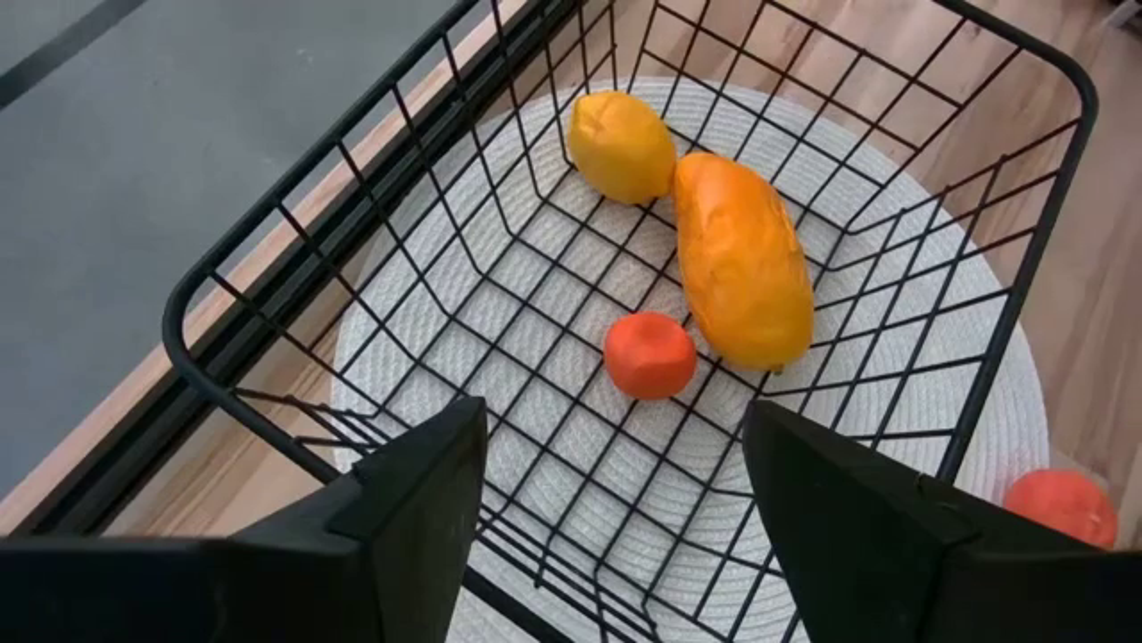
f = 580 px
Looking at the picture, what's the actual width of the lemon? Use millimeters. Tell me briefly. Roughly 56 millimetres.
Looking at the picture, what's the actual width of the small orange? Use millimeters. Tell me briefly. Roughly 43 millimetres.
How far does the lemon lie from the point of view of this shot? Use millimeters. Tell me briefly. 298 millimetres or so.
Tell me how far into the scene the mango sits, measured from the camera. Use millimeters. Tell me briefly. Roughly 261 millimetres.
